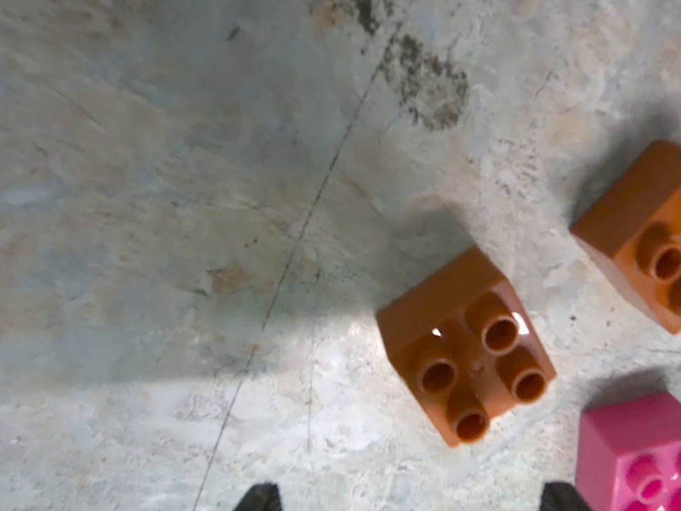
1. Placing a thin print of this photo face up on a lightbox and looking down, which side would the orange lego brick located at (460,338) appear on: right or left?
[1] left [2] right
[2] right
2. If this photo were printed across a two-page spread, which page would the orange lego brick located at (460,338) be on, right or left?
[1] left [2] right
[2] right
